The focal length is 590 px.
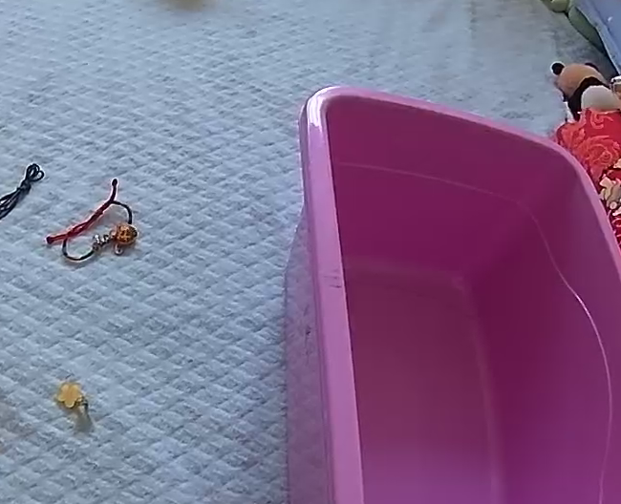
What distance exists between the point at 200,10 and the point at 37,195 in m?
0.37

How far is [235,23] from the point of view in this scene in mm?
738

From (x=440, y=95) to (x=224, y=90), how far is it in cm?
29.0

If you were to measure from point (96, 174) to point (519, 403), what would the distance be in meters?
0.45

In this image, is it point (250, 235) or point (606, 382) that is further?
point (250, 235)

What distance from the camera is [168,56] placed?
66.8cm

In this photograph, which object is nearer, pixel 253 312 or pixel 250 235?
pixel 253 312

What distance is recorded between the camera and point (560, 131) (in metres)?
0.64

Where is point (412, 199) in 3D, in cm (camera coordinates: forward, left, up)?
(50.8, -8.9, 4.8)

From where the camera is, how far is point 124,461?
0.40m

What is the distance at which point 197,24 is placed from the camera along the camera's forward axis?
28.28 inches

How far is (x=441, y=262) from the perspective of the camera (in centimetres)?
57.9

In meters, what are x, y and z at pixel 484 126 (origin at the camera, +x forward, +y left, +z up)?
(0.451, -0.142, 0.104)

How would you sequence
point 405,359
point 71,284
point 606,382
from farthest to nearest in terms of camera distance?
point 405,359 → point 71,284 → point 606,382

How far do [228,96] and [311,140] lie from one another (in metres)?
0.30

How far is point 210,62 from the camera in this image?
67.9 cm

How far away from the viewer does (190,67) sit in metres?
0.67

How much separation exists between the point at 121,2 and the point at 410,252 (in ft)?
1.62

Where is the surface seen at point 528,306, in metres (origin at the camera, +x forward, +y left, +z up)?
(0.510, -0.200, -0.038)

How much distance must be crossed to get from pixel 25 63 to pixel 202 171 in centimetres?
26.4

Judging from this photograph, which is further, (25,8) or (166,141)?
(25,8)

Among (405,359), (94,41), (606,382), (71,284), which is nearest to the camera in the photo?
(606,382)

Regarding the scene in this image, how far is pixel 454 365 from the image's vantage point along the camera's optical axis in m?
0.54
